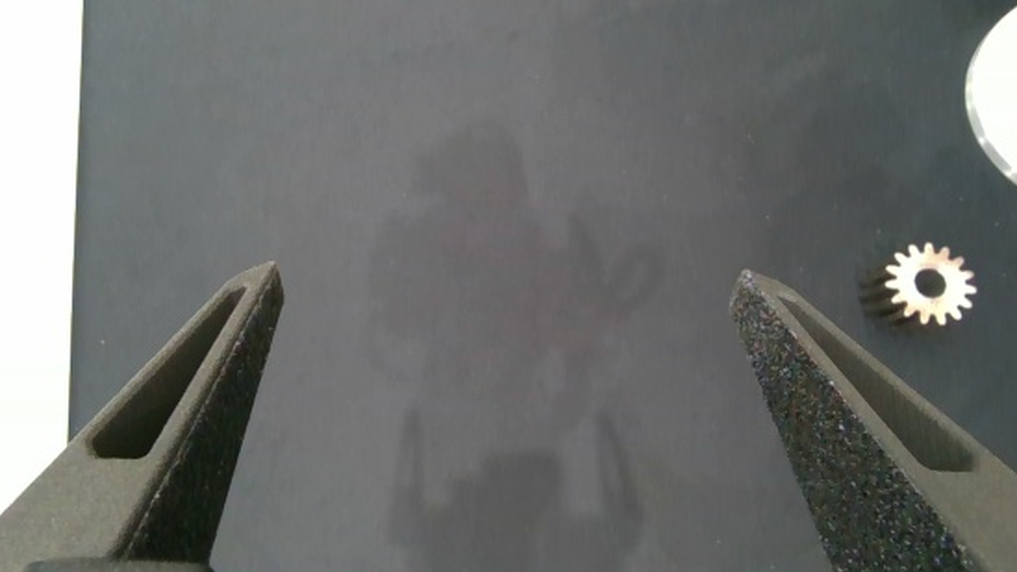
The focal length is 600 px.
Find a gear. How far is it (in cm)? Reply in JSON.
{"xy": [929, 284], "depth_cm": 30.6}
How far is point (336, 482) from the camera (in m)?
0.330
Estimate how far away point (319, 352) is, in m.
0.346
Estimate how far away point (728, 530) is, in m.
0.308
